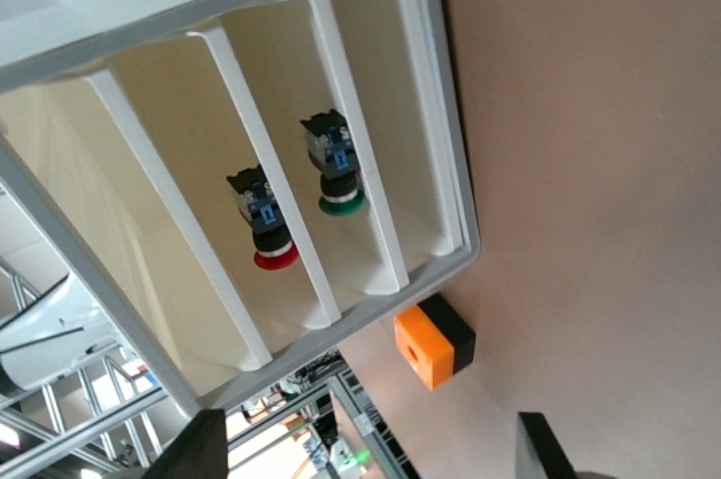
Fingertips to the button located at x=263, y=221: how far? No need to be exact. It's 10 in.
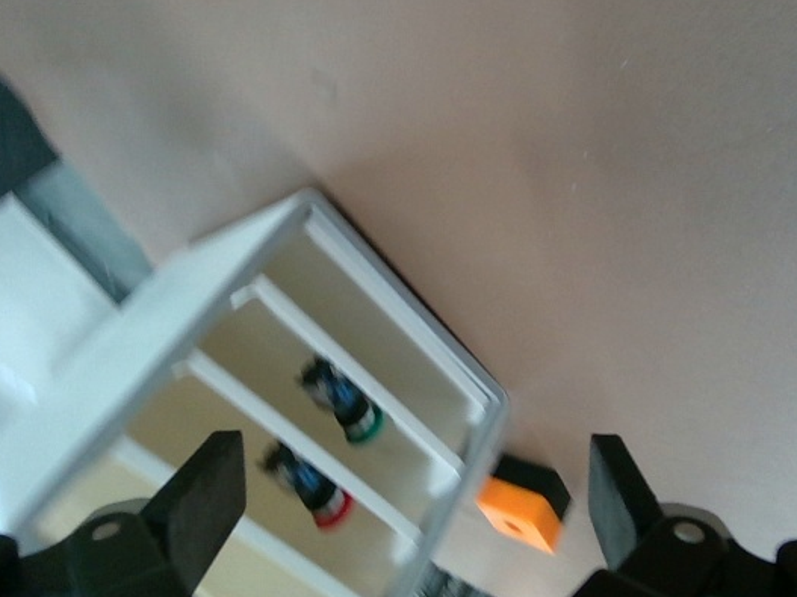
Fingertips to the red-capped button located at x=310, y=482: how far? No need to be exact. It's 13 in.
